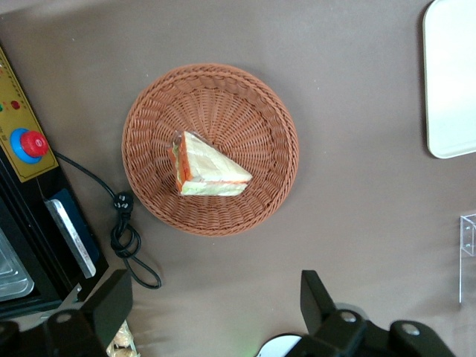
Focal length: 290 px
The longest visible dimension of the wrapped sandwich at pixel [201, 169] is 13.8 cm.
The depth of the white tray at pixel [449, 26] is 45.9 cm.
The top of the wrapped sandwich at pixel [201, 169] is 13.3 cm above the table.
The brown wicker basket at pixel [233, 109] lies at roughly 49.3 cm from the camera.
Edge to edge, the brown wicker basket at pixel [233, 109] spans 28.9 cm.
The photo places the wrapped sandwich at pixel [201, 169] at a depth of 42.6 cm.
